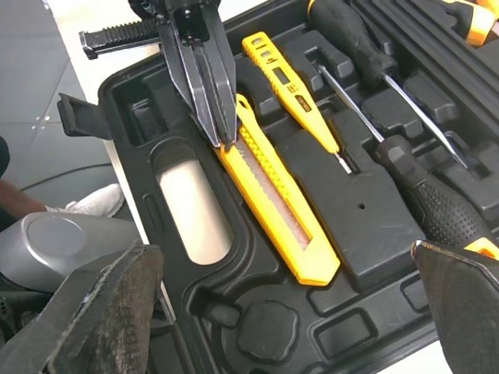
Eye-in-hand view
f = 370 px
### the yellow tester pen at column 290, row 78, width
[meters] Just the number.
0.016

### If you measured from the camera, would the yellow utility knife at column 281, row 209 or the yellow tester pen at column 290, row 78 be closer?
yellow utility knife

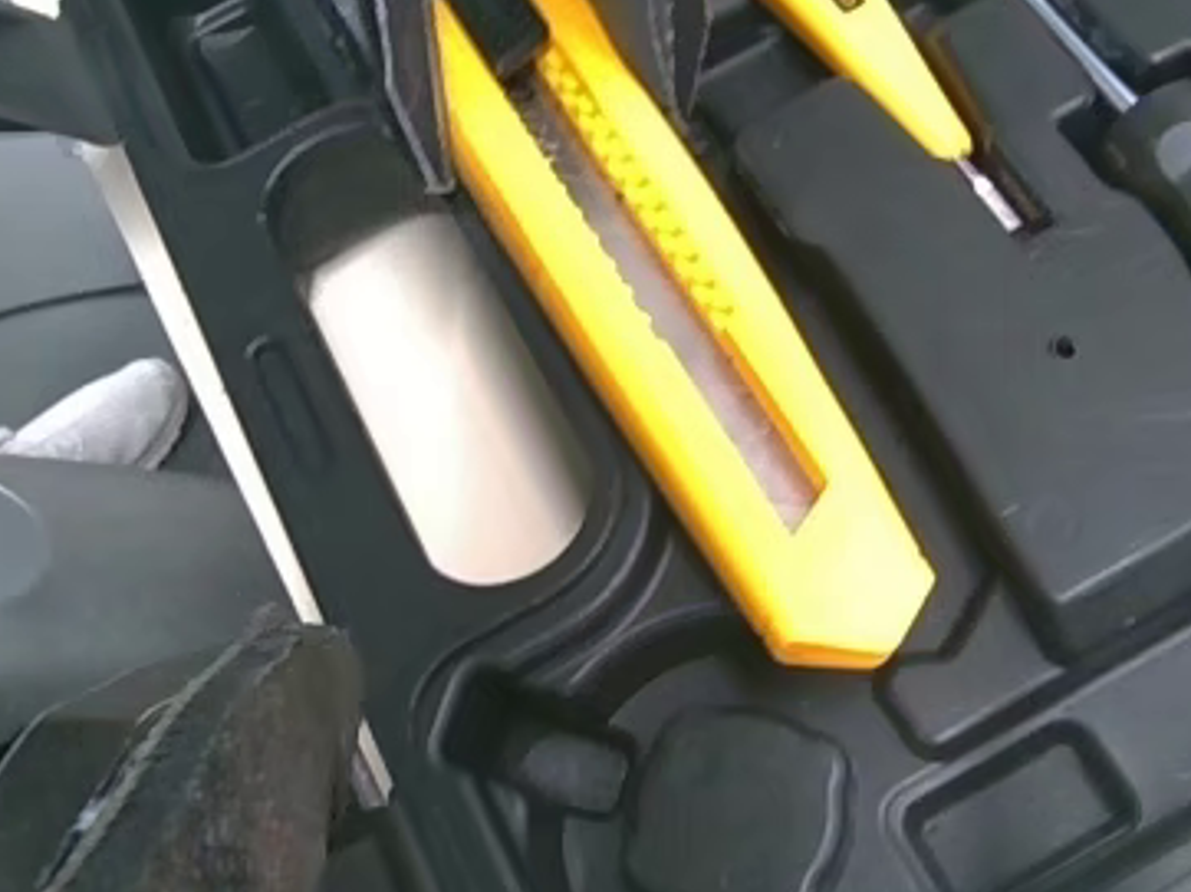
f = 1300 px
### the yellow utility knife at column 646, row 311, width
[meters] Just the number.
0.028

